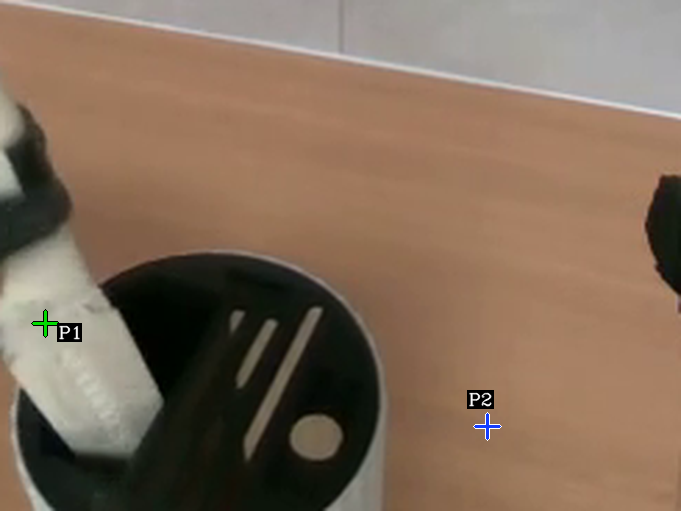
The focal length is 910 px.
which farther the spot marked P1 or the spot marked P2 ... spot marked P2
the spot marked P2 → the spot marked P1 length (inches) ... 13.8
